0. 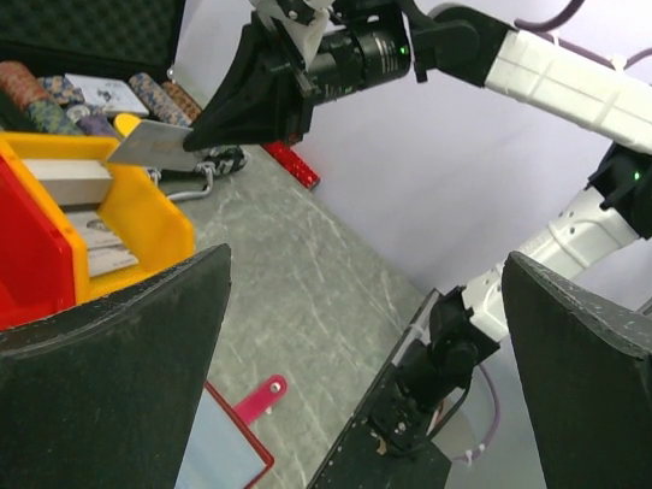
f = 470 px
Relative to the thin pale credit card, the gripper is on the right.
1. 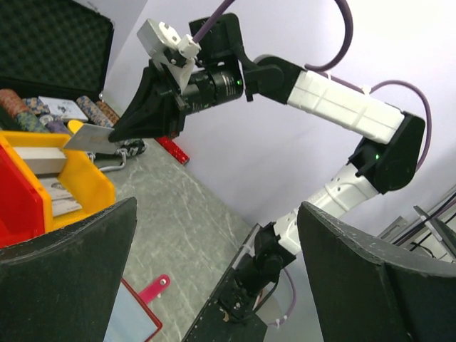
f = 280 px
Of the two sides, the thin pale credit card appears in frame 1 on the left.
